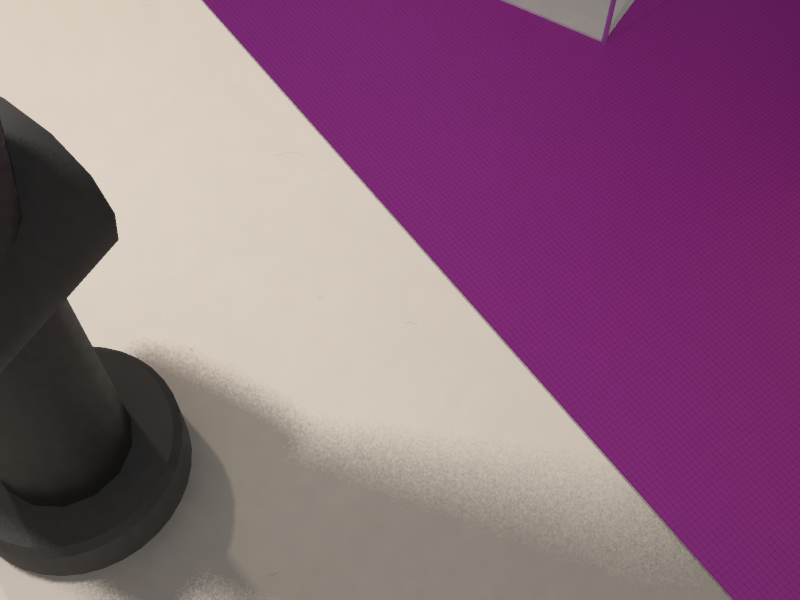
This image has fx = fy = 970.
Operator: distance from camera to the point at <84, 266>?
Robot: It's about 0.373 m away.
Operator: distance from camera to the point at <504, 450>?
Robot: It's about 0.535 m away.
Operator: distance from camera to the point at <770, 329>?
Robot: It's about 1.680 m away.
